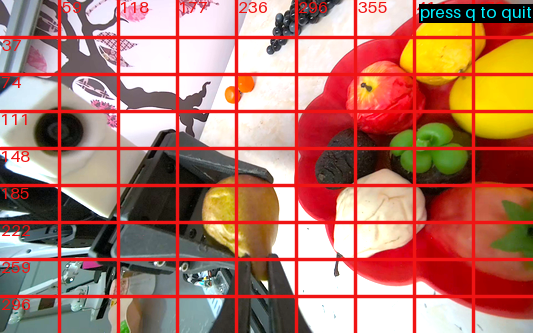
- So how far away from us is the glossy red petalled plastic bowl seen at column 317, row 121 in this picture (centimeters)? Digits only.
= 27.0
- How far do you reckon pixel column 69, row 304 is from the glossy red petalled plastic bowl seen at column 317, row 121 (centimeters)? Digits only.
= 117.2
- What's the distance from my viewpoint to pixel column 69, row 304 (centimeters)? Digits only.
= 77.0
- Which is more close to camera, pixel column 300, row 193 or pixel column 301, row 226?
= pixel column 300, row 193
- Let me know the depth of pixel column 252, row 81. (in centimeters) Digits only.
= 46.8
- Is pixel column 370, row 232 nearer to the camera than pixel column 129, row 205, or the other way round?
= pixel column 129, row 205
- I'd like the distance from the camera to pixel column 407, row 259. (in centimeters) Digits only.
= 16.4
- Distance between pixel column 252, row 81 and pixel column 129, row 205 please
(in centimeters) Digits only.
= 40.9
